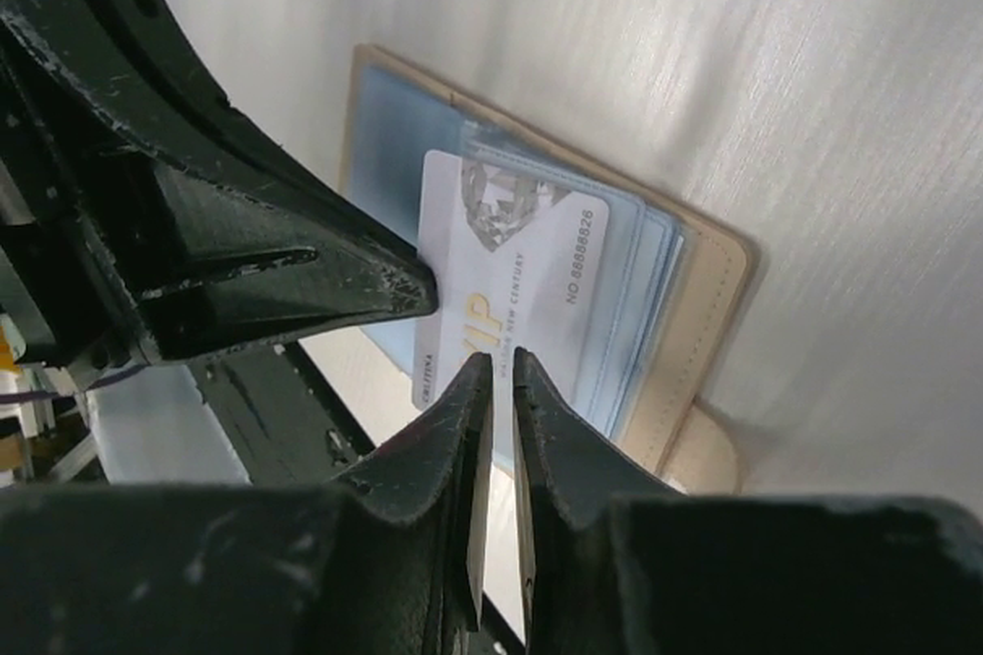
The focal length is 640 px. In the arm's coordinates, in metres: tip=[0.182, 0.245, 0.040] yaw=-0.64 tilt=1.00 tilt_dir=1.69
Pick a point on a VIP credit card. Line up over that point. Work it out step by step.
VIP credit card: at (510, 242)
Going straight down, the gripper lands at: (576, 342)
Gap right in the image ≈ -0.016 m
Gap up in the image ≈ 0.025 m
Image right, in the arm's axes = (cos(yaw), sin(yaw)) = (cos(-0.64), sin(-0.64)) = (0.802, -0.597)
Image up, in the arm's axes = (-sin(yaw), cos(yaw)) = (0.597, 0.802)
Move = gap right · image right + gap up · image up = -0.016 · (0.802, -0.597) + 0.025 · (0.597, 0.802) = (0.002, 0.030) m
New position = tip + move = (0.182, 0.245) + (0.002, 0.030) = (0.184, 0.275) m
Distance to move = √(0.002² + 0.030²) = 0.030 m
Lined up already (within 0.02 m)? 0.030 ≥ 0.02, so no
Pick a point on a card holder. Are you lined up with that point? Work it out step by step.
Card holder: at (661, 428)
Going straight down, the gripper lands at: (576, 342)
Gap right in the image ≈ 0.026 m
Gap up in the image ≈ -0.017 m
Image right, in the arm's axes = (cos(yaw), sin(yaw)) = (cos(-0.64), sin(-0.64)) = (0.802, -0.597)
Image up, in the arm's axes = (-sin(yaw), cos(yaw)) = (0.597, 0.802)
Move = gap right · image right + gap up · image up = 0.026 · (0.802, -0.597) + (-0.017) · (0.597, 0.802) = (0.011, -0.029) m
New position = tip + move = (0.182, 0.245) + (0.011, -0.029) = (0.193, 0.216) m
Distance to move = √(0.011² + (-0.029)²) = 0.031 m
Lined up (within 0.02 m)? 0.031 ≥ 0.02, so no
